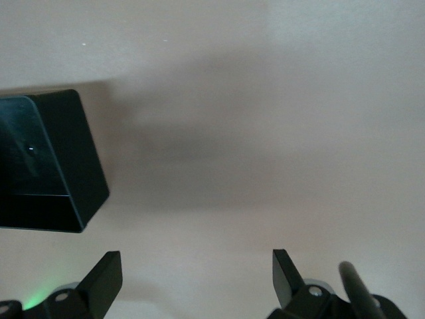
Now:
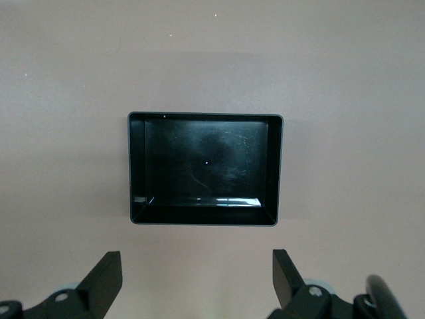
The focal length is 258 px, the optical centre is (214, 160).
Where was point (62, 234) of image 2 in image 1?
[180, 241]
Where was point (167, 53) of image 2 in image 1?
out of view
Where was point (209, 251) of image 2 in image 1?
[382, 256]
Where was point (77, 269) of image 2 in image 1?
[205, 274]
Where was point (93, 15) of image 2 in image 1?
out of view
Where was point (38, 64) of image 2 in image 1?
[95, 27]
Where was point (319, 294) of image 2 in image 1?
on the gripper
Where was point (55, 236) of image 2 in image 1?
[173, 243]
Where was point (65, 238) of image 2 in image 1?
[185, 245]
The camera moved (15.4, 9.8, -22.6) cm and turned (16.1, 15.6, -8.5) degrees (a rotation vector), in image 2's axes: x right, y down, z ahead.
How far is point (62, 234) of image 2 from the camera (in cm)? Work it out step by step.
Match in image 1: (180, 241)
Lens distortion: small
Without the rotation = (180, 241) rotated by (-16.1, -15.6, 8.5) degrees = (71, 330)
Shift in y = 330 - 234 = 96 px
Pixels from centre = 330 - 160 = 170 px
Depth = (focal length * move down - pixels from centre * move ahead) / shift = (258 * 9.8 - 170 * (-22.6)) / 96 = (2528.4 - (-3842)) / 96 = 6370.4 / 96 = 66.4 cm
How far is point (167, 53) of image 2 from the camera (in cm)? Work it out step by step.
Match in image 1: out of view, so can't triangulate
Depth: about 60.1 cm
